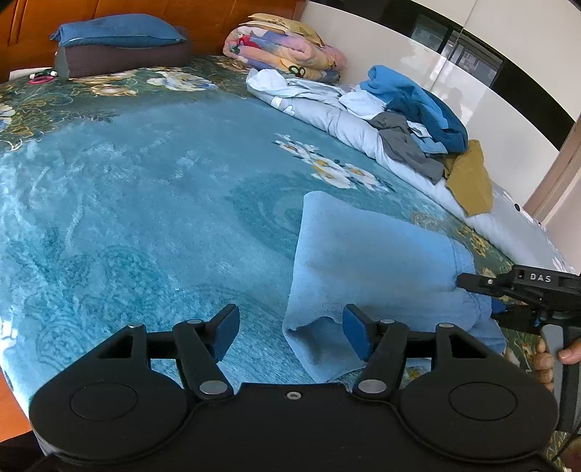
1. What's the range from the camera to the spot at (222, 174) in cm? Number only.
31.8
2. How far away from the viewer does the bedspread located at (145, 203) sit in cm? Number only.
22.9
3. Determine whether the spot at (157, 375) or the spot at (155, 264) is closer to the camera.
spot at (157, 375)
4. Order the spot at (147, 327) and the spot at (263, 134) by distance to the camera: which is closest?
spot at (147, 327)
